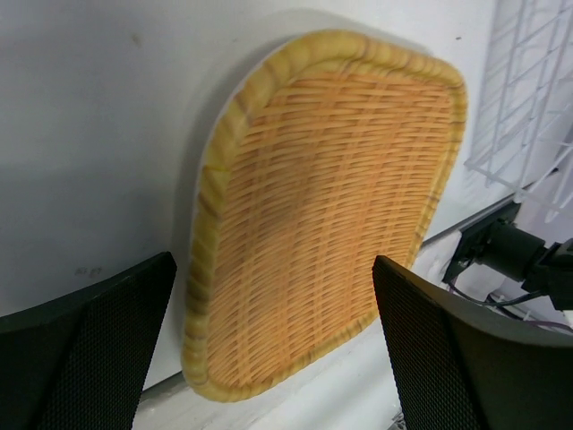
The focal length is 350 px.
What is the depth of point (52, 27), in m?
0.090
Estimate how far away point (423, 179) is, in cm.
24.1
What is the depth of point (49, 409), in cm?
7.4
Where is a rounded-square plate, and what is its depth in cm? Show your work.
Pixel: (326, 206)
Opposite edges: (231, 401), (377, 38)
Span in the image = √((377 − 231)² + (401 − 38)²) = 391 px
True span ≈ 19.1 cm
Depth = focal length × true span / span in the image = 350 × 19.1 / 391 = 17.1 cm
